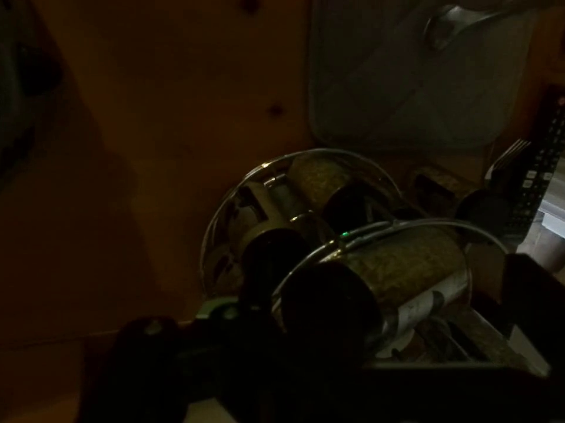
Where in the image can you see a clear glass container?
(412, 264)

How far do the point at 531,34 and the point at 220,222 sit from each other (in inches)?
12.45

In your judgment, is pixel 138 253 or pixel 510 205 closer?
pixel 138 253

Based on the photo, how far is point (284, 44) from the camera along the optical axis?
1.032 feet

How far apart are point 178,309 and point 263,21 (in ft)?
0.81

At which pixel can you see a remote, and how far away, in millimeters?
[547, 152], 413 millimeters

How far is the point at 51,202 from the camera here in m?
0.31

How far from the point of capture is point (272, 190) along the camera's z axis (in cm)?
32.3

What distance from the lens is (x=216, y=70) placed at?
30.8 centimetres

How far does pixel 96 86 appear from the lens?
290mm

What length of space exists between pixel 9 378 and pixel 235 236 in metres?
0.20

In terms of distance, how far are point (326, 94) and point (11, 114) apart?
21.1 centimetres

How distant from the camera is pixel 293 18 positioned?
0.31 meters

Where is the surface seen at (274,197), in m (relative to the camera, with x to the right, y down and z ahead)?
(-0.005, -0.010, 0.309)

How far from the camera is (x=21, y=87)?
209 mm

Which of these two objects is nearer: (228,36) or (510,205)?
(228,36)

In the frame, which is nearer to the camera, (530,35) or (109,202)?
(109,202)

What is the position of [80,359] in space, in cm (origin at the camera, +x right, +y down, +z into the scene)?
(-15.6, 11.4, 34.3)

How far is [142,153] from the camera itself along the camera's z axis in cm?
31.7
